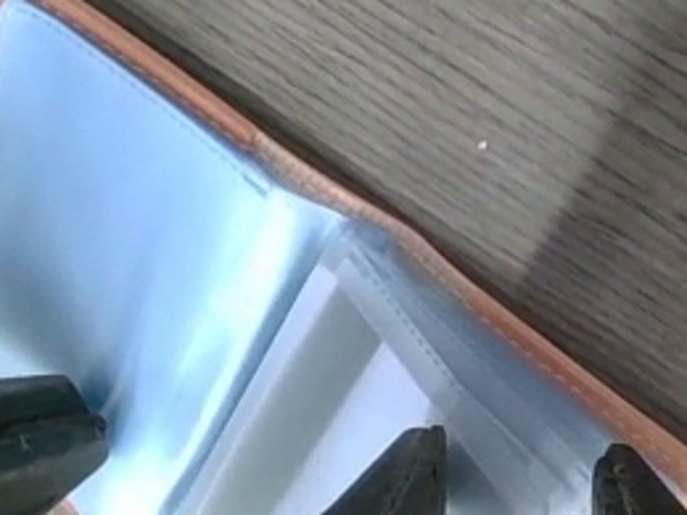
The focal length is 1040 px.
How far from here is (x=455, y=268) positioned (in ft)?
0.557

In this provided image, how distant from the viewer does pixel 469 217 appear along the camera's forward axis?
166 mm

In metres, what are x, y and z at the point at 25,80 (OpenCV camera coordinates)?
(-0.051, -0.029, 0.184)

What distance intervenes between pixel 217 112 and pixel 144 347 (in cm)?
4.8

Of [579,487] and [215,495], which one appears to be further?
[215,495]

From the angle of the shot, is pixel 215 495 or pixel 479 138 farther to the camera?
pixel 215 495

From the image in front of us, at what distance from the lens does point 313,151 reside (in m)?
0.175

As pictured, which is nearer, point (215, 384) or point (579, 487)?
point (579, 487)

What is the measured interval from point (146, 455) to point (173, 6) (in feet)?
0.276

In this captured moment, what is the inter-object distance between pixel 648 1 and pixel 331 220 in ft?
0.199

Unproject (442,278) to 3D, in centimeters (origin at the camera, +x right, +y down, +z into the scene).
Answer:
(1.6, 0.3, 16.9)

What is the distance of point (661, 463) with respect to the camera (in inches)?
6.34

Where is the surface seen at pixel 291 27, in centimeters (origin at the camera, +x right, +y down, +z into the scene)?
(-0.7, -3.6, 16.9)

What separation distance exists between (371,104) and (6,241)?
77 mm

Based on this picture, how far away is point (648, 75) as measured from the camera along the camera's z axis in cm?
14.5

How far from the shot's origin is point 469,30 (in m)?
0.155

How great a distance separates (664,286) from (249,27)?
0.254 ft

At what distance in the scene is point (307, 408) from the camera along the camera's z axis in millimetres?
177

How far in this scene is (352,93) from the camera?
16.8 cm

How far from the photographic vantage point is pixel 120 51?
0.179m

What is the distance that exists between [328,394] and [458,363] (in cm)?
2.6
